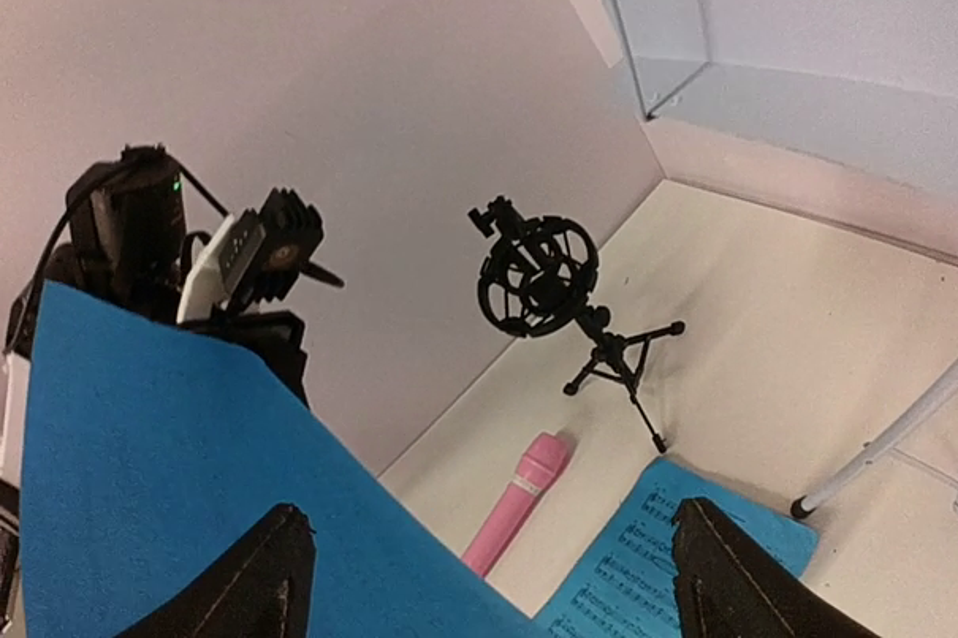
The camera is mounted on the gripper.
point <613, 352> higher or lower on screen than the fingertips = higher
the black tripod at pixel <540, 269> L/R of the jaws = right
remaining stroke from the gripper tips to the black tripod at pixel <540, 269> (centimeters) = 29.4
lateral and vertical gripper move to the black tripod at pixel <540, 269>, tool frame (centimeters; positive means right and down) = (3.7, 9.7)
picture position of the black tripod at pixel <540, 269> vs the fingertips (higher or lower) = higher
